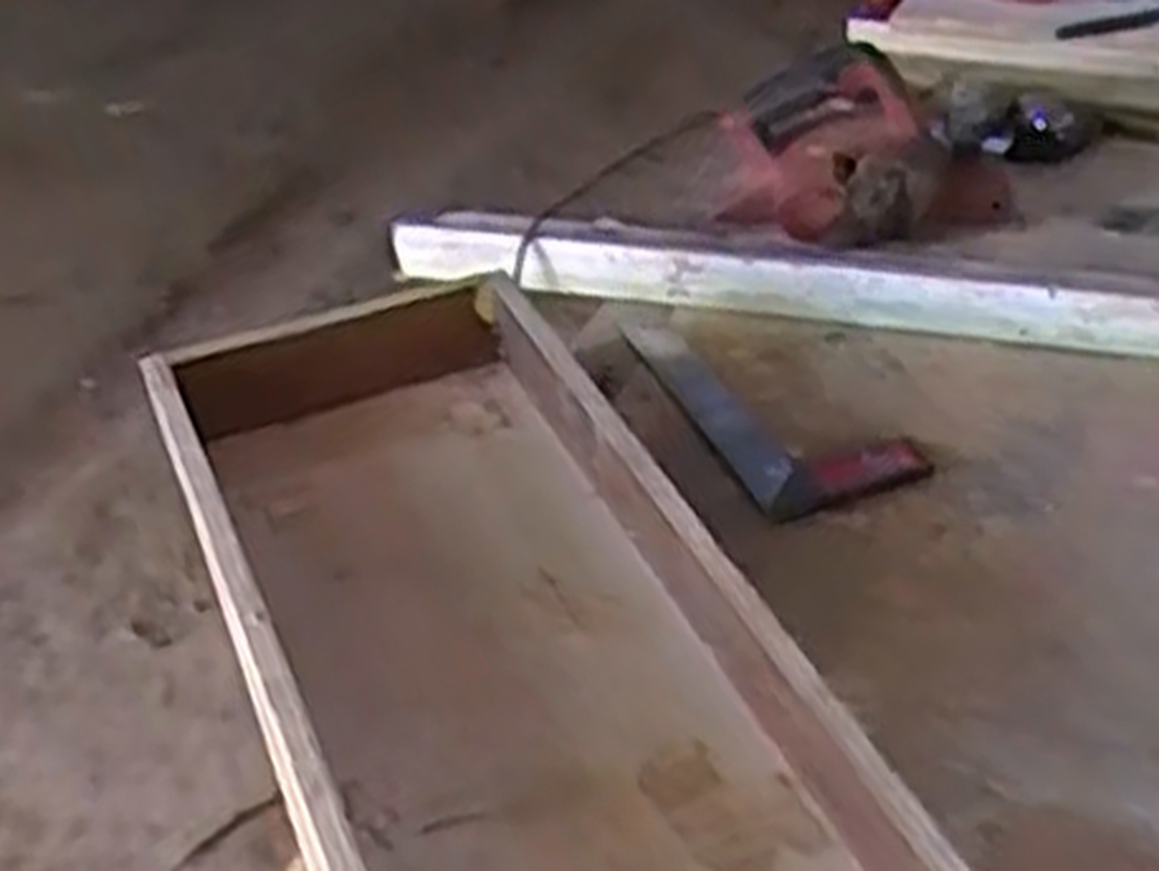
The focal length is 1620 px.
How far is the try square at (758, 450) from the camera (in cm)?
121.6
